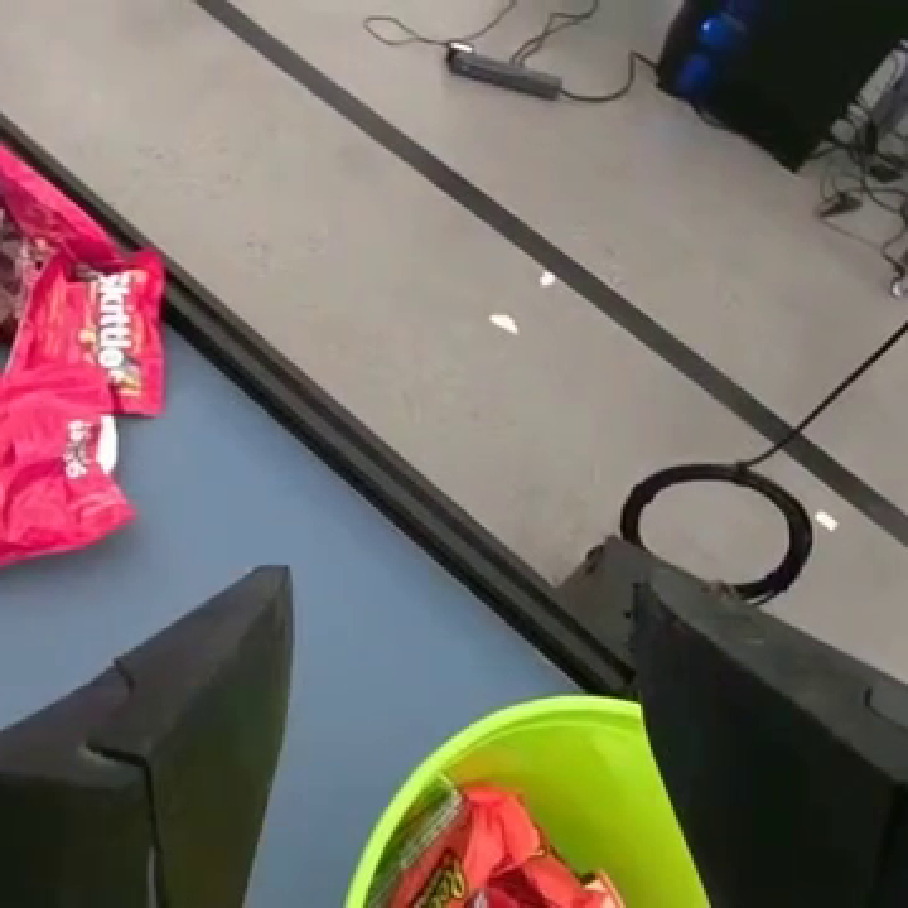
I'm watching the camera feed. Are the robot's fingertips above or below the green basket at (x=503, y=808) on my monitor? Above.
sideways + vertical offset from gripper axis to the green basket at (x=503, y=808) Right: 2.6 centimeters / down: 15.3 centimeters.
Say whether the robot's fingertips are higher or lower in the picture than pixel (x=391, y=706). Higher.
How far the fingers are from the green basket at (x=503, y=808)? 19.7 centimeters.
